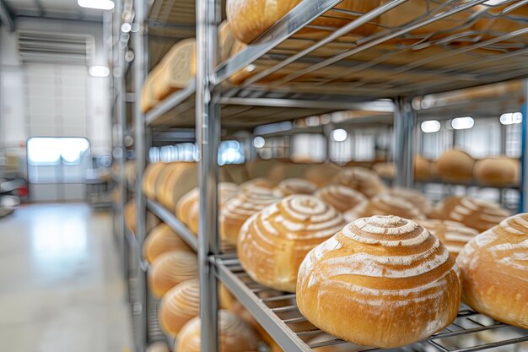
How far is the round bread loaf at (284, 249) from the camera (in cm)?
85.3
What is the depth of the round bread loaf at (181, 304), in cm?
158.0
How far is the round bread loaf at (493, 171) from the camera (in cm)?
191.0
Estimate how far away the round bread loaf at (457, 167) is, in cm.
210.9
